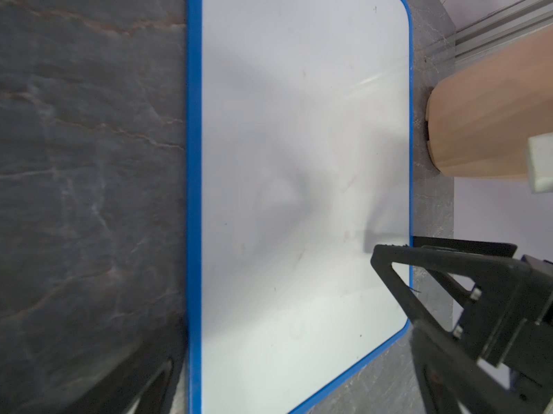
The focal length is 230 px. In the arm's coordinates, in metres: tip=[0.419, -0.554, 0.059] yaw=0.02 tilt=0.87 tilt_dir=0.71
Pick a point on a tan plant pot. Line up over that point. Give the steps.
Tan plant pot: pixel (495, 108)
Spot straight below the gripper: (250, 312)
Offset right in the image ≈ 0.202 m
Offset up in the image ≈ 0.132 m
Image right, in the arm's axes = (cos(yaw), sin(yaw)) = (cos(0.02), sin(0.02)) = (1.000, 0.020)
Image up, in the arm's axes = (-sin(yaw), cos(yaw)) = (-0.020, 1.000)
Move = offset right · image right + offset up · image up = 0.202 · (1.000, 0.020) + 0.132 · (-0.020, 1.000) = (0.199, 0.136) m
Goal = tip + move = (0.419, -0.554) + (0.199, 0.136) = (0.618, -0.418) m
Length of the move = √(0.199² + 0.136²) = 0.241 m
Lined up to begin with (within 0.02 m)? 0.241 ≥ 0.02, so no
